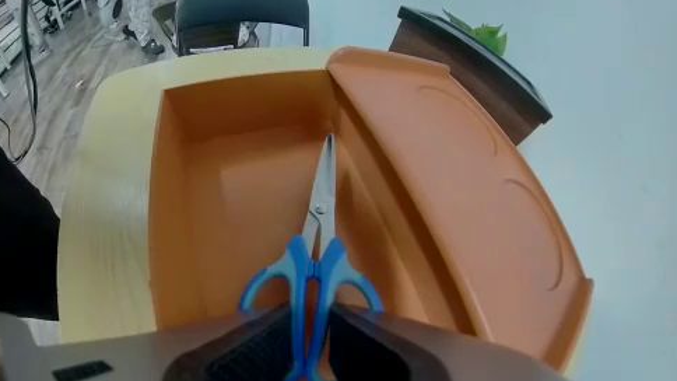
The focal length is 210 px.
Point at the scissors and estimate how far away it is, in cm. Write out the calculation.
Pixel: (297, 268)
Endpoints: (285, 249), (379, 299)
Size in pixels = sqrt((379 - 285)^2 + (299 - 249)^2) = 106 px
Physical size ≈ 5.9 cm
Distance = focal length * physical size / size in pixels = 210 * 5.9 / 106 = 11.7 cm
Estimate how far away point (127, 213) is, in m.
0.133
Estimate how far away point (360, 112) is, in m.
0.130
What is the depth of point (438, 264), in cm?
10.5
